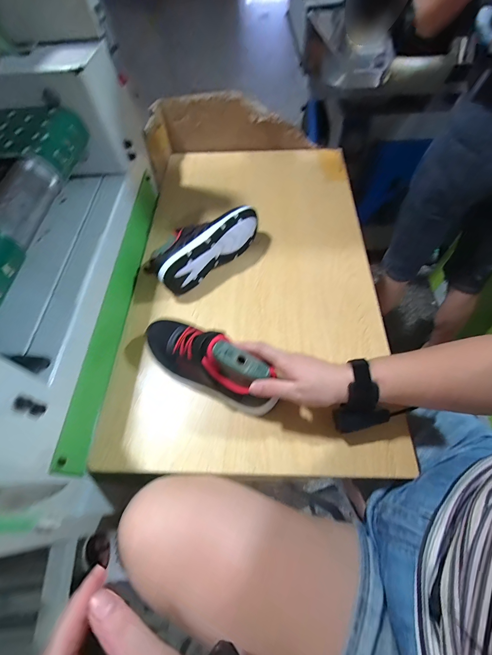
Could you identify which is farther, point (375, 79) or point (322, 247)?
point (375, 79)

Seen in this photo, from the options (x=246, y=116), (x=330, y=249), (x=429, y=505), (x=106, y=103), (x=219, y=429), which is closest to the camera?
(x=429, y=505)

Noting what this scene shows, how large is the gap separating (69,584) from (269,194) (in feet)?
2.392

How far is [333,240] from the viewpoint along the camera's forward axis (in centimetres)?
64.0

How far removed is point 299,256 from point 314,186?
206mm

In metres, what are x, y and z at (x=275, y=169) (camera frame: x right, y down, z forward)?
(0.074, -0.389, 0.728)

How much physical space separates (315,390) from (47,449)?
0.337m

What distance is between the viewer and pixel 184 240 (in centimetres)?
56.8

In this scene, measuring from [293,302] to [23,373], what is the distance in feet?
1.399

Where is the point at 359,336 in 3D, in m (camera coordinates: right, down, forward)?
(0.202, 0.016, 0.525)

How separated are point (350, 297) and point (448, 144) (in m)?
0.411

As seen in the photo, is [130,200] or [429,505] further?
[130,200]

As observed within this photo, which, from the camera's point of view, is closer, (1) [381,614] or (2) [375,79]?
(1) [381,614]

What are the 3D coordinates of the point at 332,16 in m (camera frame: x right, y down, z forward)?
(0.213, -0.768, 0.730)

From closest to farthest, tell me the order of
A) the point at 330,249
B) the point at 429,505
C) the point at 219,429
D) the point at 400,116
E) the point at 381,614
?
the point at 381,614, the point at 429,505, the point at 219,429, the point at 330,249, the point at 400,116

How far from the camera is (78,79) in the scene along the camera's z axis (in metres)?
0.444

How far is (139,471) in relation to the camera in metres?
0.424

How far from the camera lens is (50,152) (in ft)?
1.393

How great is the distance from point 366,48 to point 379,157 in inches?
19.10

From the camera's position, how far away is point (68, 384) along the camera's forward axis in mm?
394

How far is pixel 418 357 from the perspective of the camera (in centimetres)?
38.1

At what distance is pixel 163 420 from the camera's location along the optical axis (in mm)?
464

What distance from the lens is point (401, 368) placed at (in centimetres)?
37.5
